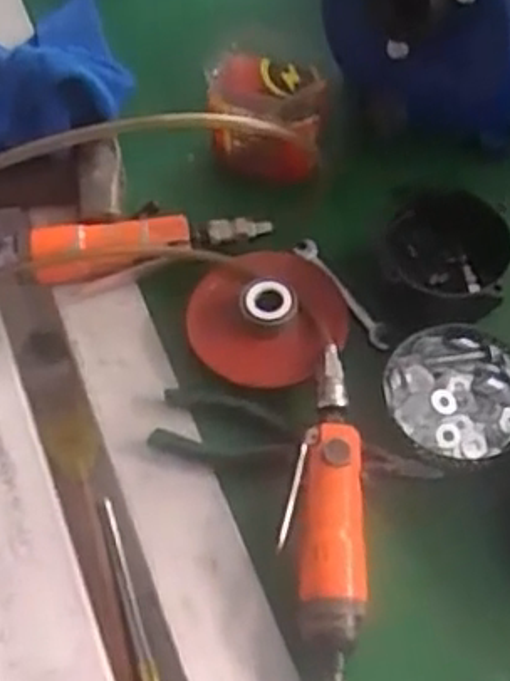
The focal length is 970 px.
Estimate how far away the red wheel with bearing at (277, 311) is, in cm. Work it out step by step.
Endpoints: (185, 320), (349, 320)
Actual size ≈ 11.7 cm
Apparent size = 349 - 185 = 164 px
Depth = focal length * actual size / apparent size = 970 * 11.7 / 164 = 69.2 cm
